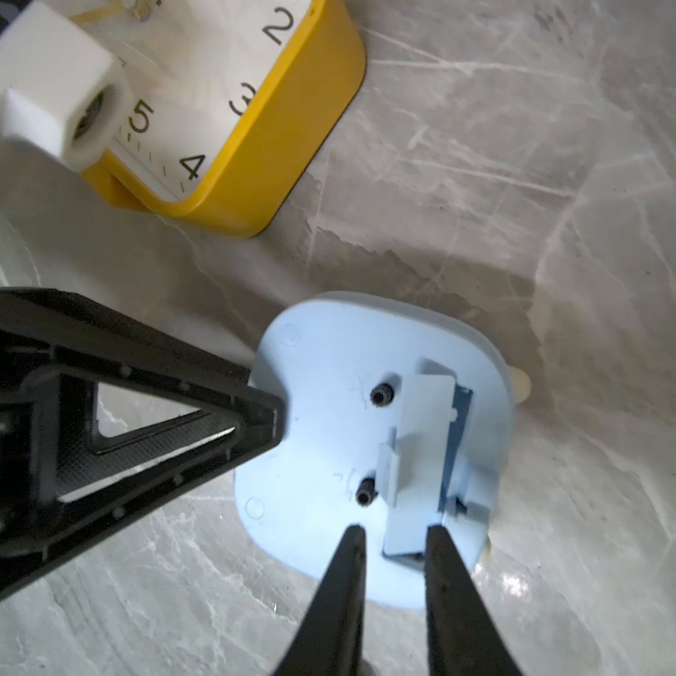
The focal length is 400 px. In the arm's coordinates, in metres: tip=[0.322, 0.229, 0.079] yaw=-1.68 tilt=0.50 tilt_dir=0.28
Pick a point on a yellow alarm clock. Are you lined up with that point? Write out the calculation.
Yellow alarm clock: at (239, 48)
Spot straight below the gripper: (411, 501)
Offset right in the picture ≈ -0.066 m
Offset up in the picture ≈ 0.143 m
Picture right, in the arm's axes = (cos(yaw), sin(yaw)) = (cos(-1.68), sin(-1.68)) = (-0.109, -0.994)
Picture up, in the arm's axes = (-sin(yaw), cos(yaw)) = (0.994, -0.109)
Move = offset right · picture right + offset up · picture up = -0.066 · (-0.109, -0.994) + 0.143 · (0.994, -0.109) = (0.149, 0.050) m
New position = tip + move = (0.322, 0.229) + (0.149, 0.050) = (0.471, 0.279) m
Distance to move = √(0.149² + 0.050²) = 0.157 m
Lined up (within 0.02 m)? 0.157 ≥ 0.02, so no
